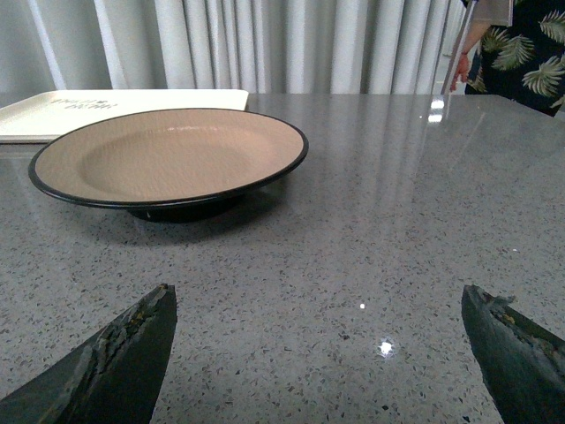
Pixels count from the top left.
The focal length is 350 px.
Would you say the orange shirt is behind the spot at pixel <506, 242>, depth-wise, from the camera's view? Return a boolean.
orange shirt not visible
